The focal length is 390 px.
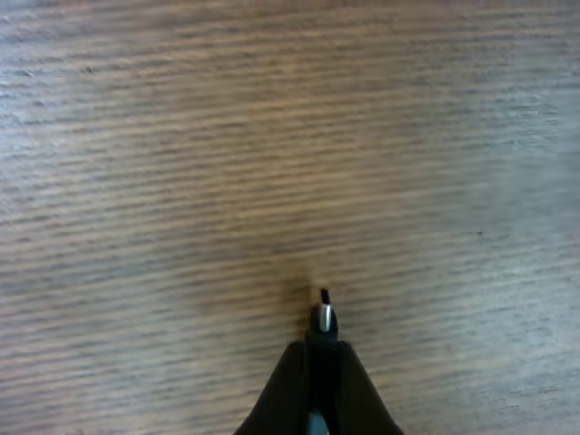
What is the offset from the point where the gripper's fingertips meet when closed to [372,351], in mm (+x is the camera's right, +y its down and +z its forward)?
(15, 1, 10)

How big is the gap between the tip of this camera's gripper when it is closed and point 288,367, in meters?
0.020

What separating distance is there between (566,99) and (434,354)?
0.240 feet

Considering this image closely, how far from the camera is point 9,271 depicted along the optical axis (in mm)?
91

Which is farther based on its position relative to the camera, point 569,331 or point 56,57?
point 569,331

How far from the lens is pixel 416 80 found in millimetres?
83

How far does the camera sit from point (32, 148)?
83 mm

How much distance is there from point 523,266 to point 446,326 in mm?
26

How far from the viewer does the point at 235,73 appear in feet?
0.264

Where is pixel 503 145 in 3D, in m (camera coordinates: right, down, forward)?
(0.051, -0.017, 0.089)

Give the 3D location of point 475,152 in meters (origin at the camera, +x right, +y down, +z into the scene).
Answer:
(0.044, -0.015, 0.089)

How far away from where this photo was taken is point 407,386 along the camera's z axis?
10.9 centimetres

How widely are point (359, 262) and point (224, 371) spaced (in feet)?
0.148

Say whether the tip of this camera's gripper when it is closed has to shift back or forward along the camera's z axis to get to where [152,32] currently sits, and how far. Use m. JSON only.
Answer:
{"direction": "back", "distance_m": 0.017}

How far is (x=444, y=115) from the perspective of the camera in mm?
86

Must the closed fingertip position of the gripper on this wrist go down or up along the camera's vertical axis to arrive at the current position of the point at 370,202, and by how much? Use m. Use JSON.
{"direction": "up", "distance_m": 0.038}

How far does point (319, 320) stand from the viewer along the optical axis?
96 millimetres

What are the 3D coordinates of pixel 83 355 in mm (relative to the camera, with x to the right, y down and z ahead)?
(-50, 33, 98)

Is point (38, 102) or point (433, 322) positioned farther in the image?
point (433, 322)

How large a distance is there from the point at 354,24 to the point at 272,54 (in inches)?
0.70

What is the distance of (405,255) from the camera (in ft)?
0.314

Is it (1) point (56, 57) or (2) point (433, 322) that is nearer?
(1) point (56, 57)

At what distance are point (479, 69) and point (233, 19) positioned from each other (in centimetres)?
5.3

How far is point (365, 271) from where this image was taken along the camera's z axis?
96mm

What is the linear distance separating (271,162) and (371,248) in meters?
0.032
